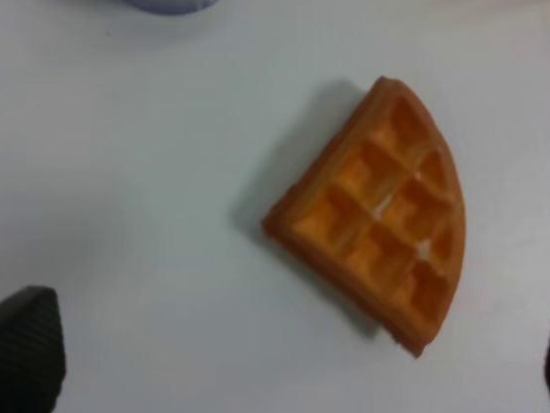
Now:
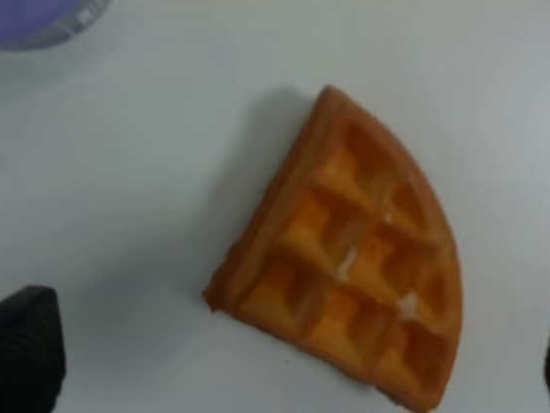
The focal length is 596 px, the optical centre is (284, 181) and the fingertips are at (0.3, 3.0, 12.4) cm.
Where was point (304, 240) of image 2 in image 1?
[349, 187]
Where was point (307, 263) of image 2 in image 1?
[353, 200]
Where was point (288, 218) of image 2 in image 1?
[342, 166]
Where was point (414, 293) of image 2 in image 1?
[429, 239]
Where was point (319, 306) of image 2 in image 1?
[355, 238]
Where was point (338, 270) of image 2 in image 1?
[375, 211]
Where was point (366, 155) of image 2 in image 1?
[405, 130]
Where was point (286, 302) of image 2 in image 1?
[328, 234]
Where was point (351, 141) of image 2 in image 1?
[396, 118]
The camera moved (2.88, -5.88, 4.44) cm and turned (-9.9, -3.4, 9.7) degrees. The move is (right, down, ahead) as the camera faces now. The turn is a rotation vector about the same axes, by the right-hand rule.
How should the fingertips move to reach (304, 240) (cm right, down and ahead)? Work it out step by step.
In image 1: (349, 187)
Lens distortion: small
Corrected for the turn = (349, 187) rotated by (9.9, 3.4, -9.7) degrees = (377, 69)
Disparity in y = 69 - 240 = -171 px
Pixels from centre = 69 - 181 = -112 px
Depth = (focal length * move down - pixels from centre * move ahead) / disparity = (596 * (-5.88) - (-112) * 4.44) / (-171) = (-3504.48 - (-497.28)) / (-171) = -3007.2 / (-171) = 17.6 cm
Right of the camera = (x - centre x) * depth / focal length = (304 - 284) * 17.6 / 596 = 0.6 cm
Down from the camera = (y - centre y) * depth / focal length = (240 - 181) * 17.6 / 596 = 1.7 cm
From the fingertips = (right, down, depth) - fingertips = (0.6, 1.7, 17.6) - (0.3, 3.0, 12.4) = (0.3, -1.3, 5.2) cm
Between the fingers? no
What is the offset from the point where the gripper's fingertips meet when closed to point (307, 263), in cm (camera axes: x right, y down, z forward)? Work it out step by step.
In image 1: (353, 200)
Lens distortion: small
Corrected for the turn = (353, 200) rotated by (9.9, 3.4, -9.7) degrees = (383, 81)
Disparity in y = 81 - 263 = -182 px
Pixels from centre = 81 - 181 = -100 px
Depth = (focal length * move down - pixels from centre * move ahead) / disparity = (596 * (-5.88) - (-100) * 4.44) / (-182) = (-3504.48 - (-444)) / (-182) = -3060.48 / (-182) = 16.8 cm
Right of the camera = (x - centre x) * depth / focal length = (307 - 284) * 16.8 / 596 = 0.6 cm
Down from the camera = (y - centre y) * depth / focal length = (263 - 181) * 16.8 / 596 = 2.3 cm
From the fingertips = (right, down, depth) - fingertips = (0.6, 2.3, 16.8) - (0.3, 3.0, 12.4) = (0.3, -0.7, 4.4) cm
Between the fingers? no
